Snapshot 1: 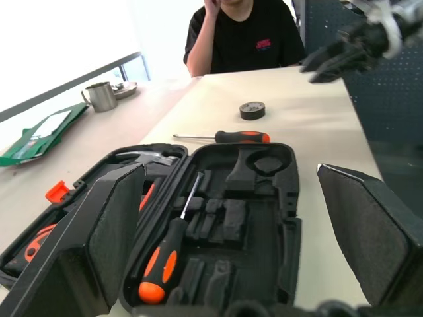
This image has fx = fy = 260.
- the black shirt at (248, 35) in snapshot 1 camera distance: 90 cm.
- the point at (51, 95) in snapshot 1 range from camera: 95 cm.
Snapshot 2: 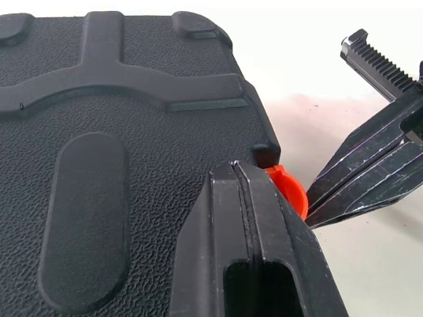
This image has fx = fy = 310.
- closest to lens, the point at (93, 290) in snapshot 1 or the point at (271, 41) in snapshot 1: The point at (93, 290) in snapshot 1.
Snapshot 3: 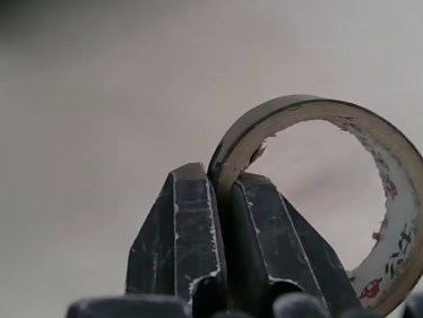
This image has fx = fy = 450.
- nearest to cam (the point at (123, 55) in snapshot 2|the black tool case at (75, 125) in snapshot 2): The black tool case at (75, 125) in snapshot 2.
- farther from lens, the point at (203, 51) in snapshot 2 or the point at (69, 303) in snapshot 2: The point at (203, 51) in snapshot 2.
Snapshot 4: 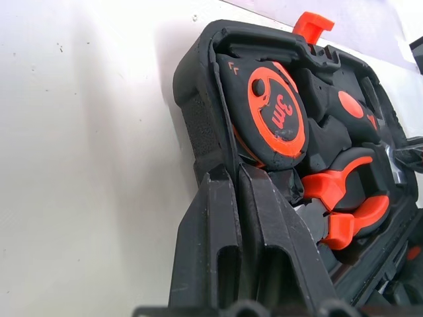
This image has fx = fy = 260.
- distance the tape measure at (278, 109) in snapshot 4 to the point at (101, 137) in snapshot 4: 8 cm.
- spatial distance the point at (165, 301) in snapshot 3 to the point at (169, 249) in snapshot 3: 1 cm.
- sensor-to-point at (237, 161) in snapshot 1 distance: 33 cm.
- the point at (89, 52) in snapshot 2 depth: 14 cm.
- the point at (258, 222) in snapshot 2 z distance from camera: 6 cm.
